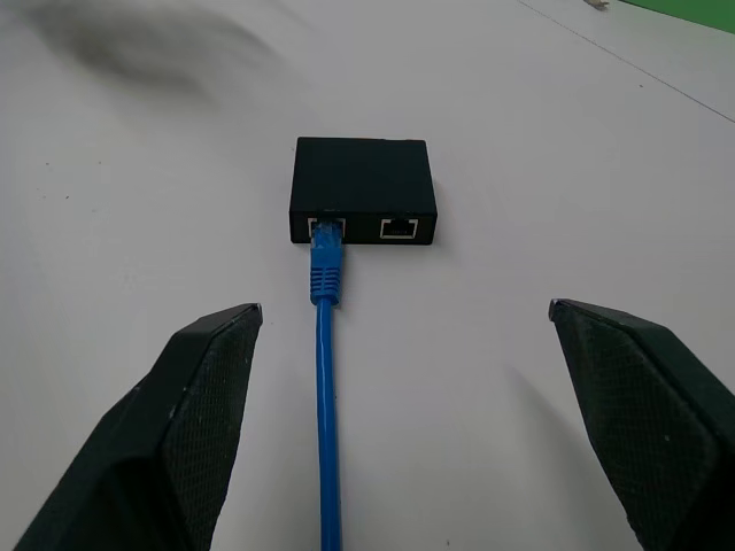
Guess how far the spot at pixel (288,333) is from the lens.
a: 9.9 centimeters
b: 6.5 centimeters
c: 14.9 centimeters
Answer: c
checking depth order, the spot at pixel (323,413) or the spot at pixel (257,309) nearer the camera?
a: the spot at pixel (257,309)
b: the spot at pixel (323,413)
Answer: a
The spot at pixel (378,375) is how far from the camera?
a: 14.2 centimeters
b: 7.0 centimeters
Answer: a
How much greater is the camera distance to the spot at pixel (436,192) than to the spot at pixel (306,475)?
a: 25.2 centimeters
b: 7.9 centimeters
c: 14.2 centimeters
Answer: b
